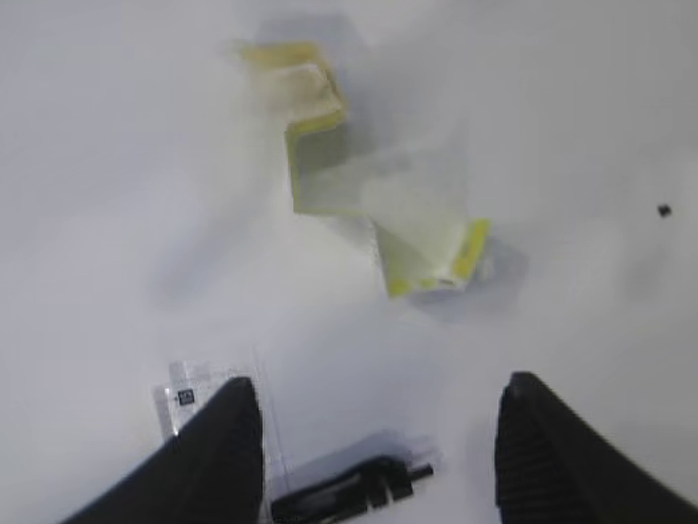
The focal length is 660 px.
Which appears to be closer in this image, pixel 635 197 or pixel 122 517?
pixel 122 517

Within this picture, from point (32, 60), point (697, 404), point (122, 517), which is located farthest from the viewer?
point (697, 404)

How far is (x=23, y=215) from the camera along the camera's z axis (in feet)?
0.75

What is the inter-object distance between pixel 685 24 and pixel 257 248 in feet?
0.57

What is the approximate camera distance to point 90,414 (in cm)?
23.4

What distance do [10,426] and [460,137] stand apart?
0.606 feet

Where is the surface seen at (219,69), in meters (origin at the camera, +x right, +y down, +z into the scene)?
(-0.044, -0.066, 0.226)

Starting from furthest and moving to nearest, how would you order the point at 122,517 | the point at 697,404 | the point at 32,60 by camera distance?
the point at 697,404 → the point at 32,60 → the point at 122,517

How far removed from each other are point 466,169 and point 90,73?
0.13 metres

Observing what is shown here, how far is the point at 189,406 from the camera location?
23.0 cm

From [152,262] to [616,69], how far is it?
0.18m

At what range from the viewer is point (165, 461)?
3.48 inches

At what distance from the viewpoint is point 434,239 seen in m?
0.23

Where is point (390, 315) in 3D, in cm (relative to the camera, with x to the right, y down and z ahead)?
(1.5, 1.9, 23.6)

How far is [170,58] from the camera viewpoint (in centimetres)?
22.5

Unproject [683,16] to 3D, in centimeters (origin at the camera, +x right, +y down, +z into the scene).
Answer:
(12.1, -8.9, 23.4)

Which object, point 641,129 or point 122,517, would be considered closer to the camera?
point 122,517

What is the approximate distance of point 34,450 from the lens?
234 mm

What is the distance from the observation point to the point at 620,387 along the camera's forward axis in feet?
0.80

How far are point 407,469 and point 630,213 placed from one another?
123 mm

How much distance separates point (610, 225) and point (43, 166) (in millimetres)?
199

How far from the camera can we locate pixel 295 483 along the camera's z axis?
0.782 ft
